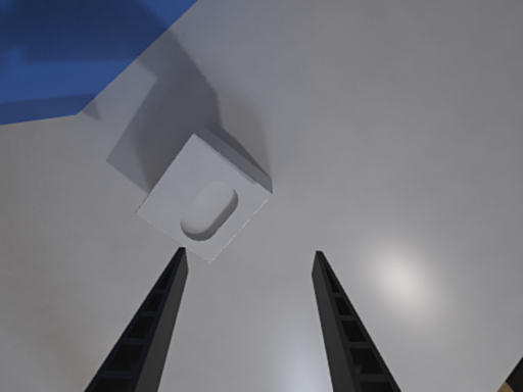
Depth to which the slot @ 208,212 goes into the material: 0.4 centimeters
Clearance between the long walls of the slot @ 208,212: 2.3 centimeters
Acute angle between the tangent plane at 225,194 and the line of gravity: 90 deg
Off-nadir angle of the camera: 21 deg
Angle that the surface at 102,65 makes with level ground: 90 deg
